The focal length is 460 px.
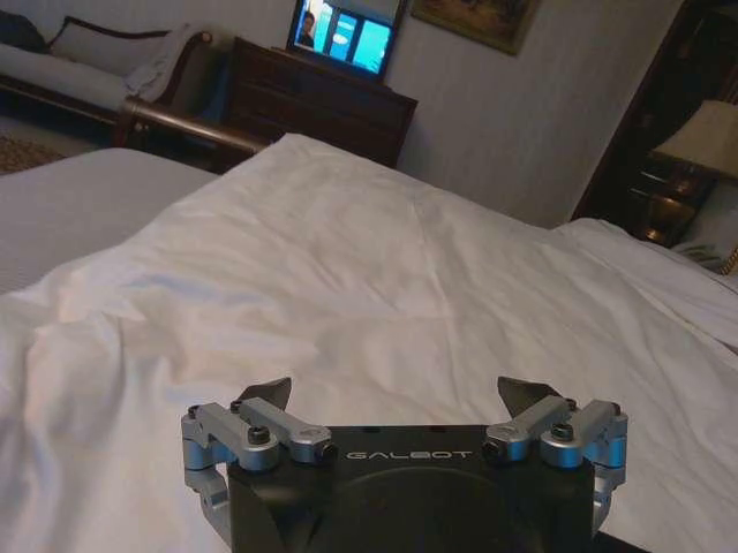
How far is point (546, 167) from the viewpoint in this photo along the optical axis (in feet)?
11.604

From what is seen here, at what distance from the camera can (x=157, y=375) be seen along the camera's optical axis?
0.340 m

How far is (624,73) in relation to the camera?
3.291 m

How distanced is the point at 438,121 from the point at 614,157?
4.397 ft

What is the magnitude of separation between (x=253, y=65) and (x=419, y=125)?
1.254 meters

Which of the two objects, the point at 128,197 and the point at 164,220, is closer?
the point at 164,220

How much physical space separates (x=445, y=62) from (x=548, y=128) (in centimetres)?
92.2

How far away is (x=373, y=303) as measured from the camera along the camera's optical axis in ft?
1.796

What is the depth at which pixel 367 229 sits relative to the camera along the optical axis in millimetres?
804

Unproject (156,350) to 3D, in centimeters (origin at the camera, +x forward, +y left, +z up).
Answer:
(36.1, 17.1, -5.5)

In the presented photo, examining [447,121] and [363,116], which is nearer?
[363,116]

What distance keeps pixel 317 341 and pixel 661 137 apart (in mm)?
3529

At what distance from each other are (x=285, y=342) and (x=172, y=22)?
11.249 feet

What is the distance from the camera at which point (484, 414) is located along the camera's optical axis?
42.2 cm

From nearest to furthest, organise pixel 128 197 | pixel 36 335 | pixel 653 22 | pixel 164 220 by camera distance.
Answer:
pixel 36 335 < pixel 164 220 < pixel 128 197 < pixel 653 22

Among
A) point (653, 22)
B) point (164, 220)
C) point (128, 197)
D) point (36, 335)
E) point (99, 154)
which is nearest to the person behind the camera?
point (36, 335)

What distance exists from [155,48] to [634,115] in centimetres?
339.4

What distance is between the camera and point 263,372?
36.7 cm

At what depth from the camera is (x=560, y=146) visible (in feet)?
11.410

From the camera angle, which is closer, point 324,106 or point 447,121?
point 324,106

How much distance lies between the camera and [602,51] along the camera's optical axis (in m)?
3.228

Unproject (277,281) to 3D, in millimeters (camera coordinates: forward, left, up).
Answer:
(515, 106, 0)

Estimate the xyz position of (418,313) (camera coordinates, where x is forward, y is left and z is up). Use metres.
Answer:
(0.555, -0.056, -0.039)
